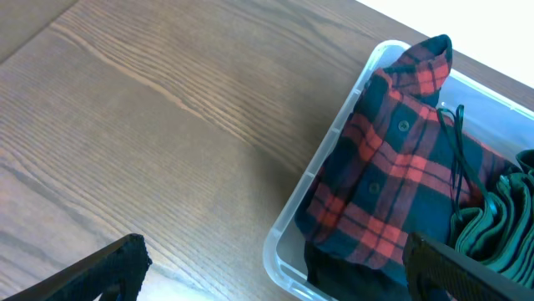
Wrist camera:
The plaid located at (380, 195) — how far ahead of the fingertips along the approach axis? 13.4 centimetres
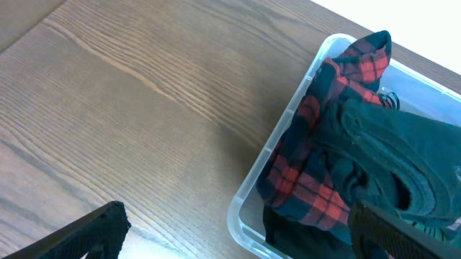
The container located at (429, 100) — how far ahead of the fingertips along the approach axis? 20.9 centimetres
